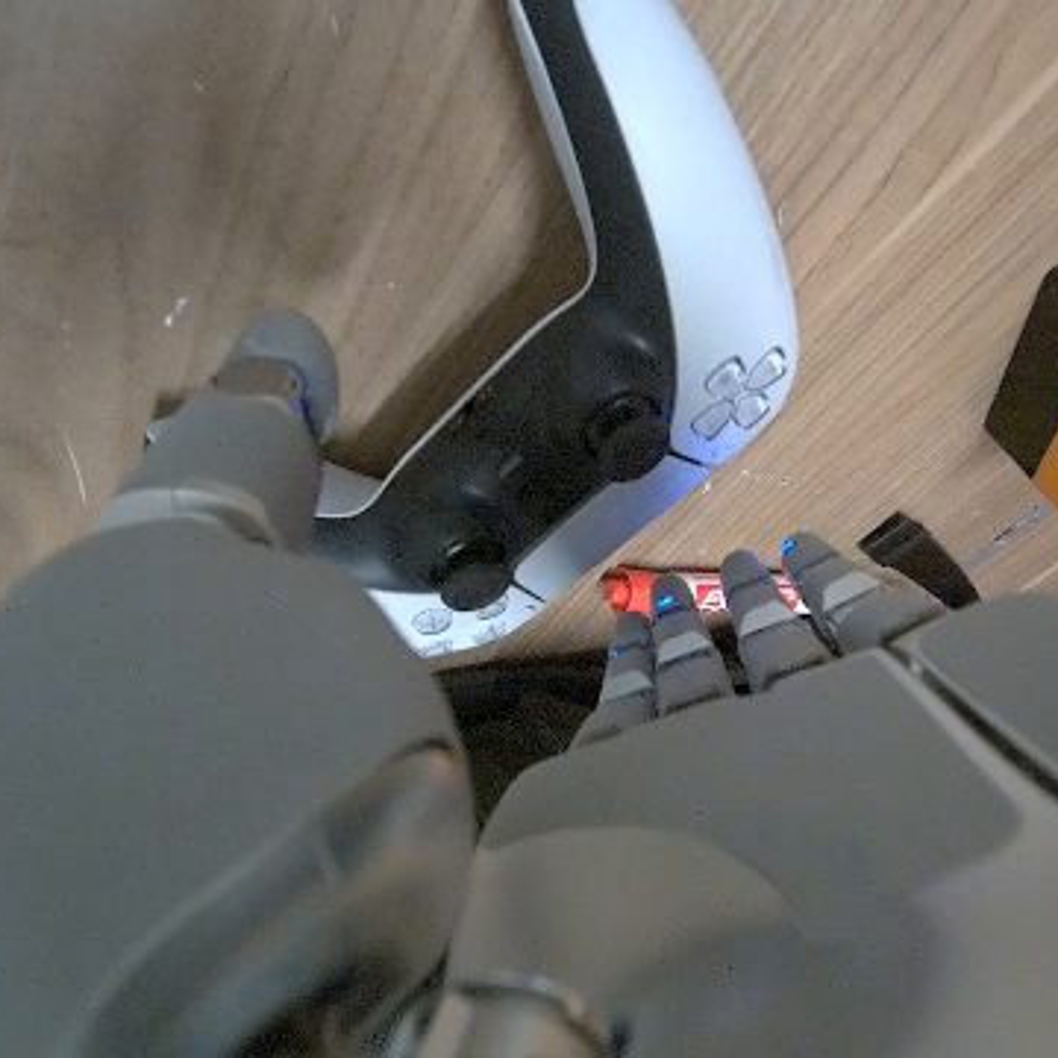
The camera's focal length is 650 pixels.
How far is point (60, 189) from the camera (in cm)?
12.5
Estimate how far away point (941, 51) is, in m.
0.163
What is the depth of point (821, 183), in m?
0.179
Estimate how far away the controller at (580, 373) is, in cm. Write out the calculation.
True span: about 14.6 cm
Edges: (473, 648), (704, 60)
Apparent span = sqrt((704 - 473)^2 + (648 - 60)^2) = 632 px
Distance from the camera = focal length * true span / apparent span = 650 * 14.6 / 632 = 15.0 cm
